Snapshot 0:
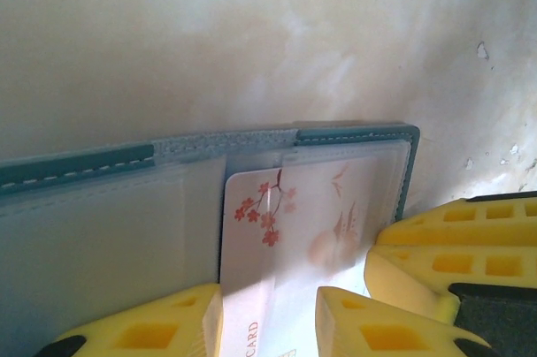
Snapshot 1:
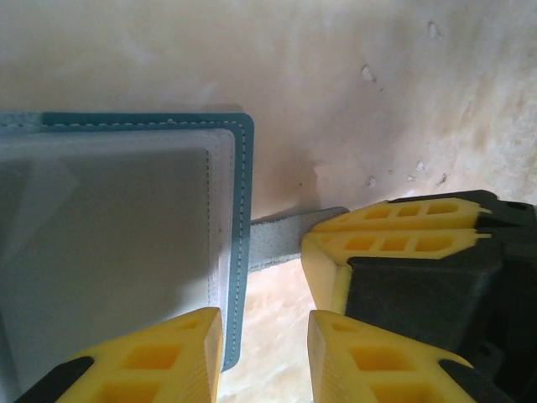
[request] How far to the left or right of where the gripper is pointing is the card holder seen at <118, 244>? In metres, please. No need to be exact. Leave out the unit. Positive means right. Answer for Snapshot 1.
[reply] -0.04
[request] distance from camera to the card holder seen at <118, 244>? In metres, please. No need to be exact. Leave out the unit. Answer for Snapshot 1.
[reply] 0.09
